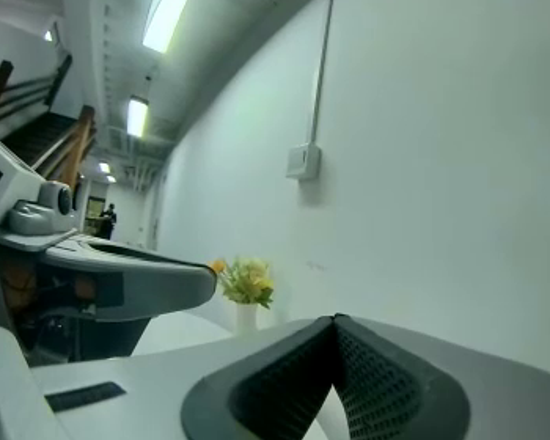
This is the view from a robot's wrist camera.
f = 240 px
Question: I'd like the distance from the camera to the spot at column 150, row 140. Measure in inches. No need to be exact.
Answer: About 132 inches

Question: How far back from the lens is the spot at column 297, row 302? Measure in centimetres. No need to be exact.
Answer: About 61 centimetres

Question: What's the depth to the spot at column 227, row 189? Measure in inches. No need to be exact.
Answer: About 45 inches

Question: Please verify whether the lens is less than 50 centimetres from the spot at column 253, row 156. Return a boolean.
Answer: False

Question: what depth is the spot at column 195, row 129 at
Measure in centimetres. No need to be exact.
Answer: About 213 centimetres

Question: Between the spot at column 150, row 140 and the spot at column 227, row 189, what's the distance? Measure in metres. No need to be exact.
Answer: About 2.91 metres

